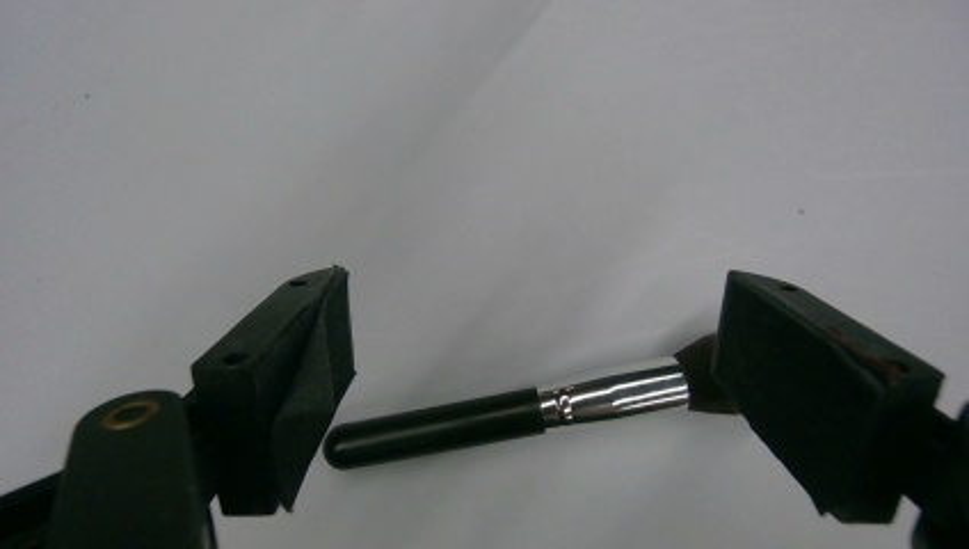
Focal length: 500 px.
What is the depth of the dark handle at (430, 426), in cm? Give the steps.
Actual span ≈ 1.4 cm
Edge pixels: (428, 410), (435, 451)
Apparent span = √((435 − 428)² + (451 − 410)²) = 42 px
Distance from the camera = focal length × actual span ÷ apparent span = 500 × 1.4 ÷ 42 = 16.7 cm
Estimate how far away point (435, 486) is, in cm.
18.6
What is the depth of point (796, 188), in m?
0.198
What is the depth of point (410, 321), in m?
0.194
